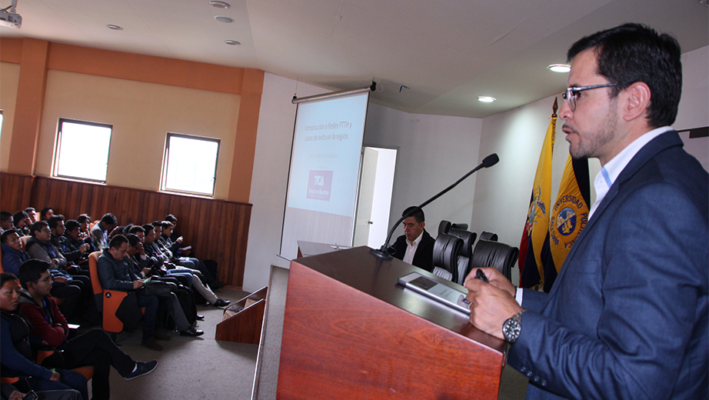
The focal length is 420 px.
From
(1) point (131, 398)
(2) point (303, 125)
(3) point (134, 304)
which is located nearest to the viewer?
(1) point (131, 398)

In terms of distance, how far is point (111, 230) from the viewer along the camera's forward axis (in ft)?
19.7

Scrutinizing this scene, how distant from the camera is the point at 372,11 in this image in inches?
140

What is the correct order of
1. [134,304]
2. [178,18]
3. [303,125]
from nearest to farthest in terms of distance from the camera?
1. [134,304]
2. [178,18]
3. [303,125]

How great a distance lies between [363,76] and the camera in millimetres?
5719

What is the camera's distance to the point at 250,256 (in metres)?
6.66

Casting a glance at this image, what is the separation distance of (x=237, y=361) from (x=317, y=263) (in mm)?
3251

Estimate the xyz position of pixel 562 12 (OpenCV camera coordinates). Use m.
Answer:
(1.47, -1.32, 2.99)

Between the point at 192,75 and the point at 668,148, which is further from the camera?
the point at 192,75

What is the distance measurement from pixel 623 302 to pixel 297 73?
6.03 metres

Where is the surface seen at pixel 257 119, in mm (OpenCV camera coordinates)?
(-1517, -1253, 6598)

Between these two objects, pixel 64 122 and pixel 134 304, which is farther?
pixel 64 122

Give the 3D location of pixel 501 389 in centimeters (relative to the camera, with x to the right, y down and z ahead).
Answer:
(113, 145, 324)

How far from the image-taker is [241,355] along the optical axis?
3906 mm

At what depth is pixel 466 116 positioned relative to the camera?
7066mm

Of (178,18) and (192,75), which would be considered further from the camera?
(192,75)

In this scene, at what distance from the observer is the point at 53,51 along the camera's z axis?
668 cm

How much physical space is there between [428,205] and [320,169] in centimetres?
210

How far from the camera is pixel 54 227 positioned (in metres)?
4.82

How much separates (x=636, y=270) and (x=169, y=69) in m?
7.34

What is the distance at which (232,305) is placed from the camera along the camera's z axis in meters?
4.80

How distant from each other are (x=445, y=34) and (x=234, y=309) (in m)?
3.56

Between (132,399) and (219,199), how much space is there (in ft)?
13.5
